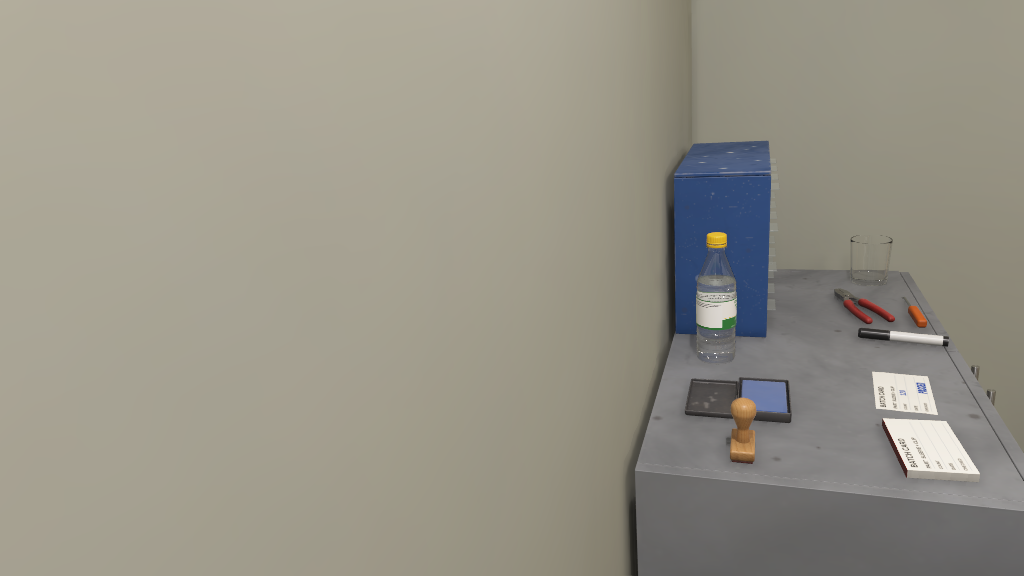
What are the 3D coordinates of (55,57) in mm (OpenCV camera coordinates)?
(-105, -53, 165)

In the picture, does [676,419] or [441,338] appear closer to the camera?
[441,338]

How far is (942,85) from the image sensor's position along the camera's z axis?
1.56m

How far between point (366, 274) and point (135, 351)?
0.12m

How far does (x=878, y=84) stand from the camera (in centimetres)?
159.3

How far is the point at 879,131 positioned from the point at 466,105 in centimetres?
151.6

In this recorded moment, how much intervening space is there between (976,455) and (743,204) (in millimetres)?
519

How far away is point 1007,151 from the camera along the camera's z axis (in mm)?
1556

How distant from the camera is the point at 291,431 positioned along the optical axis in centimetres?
25.3

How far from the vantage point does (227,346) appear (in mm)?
221

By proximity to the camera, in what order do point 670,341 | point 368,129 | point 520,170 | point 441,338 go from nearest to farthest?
point 368,129 → point 441,338 → point 520,170 → point 670,341

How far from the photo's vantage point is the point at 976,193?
160.0cm

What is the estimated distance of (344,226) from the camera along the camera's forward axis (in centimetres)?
28.3

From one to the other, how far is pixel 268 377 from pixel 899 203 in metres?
1.74

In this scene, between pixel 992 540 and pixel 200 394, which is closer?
pixel 200 394

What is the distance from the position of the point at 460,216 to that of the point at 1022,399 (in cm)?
183.4

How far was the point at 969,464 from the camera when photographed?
2.782 feet

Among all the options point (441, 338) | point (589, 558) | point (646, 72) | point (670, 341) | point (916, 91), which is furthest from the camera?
point (916, 91)

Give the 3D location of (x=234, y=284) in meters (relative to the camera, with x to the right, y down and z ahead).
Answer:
(-0.087, -0.001, 0.224)

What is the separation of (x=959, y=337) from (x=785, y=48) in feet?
2.63

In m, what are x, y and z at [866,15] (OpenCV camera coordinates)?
(0.773, -0.594, 1.559)

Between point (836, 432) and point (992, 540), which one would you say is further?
point (836, 432)

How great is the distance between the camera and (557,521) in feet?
1.99
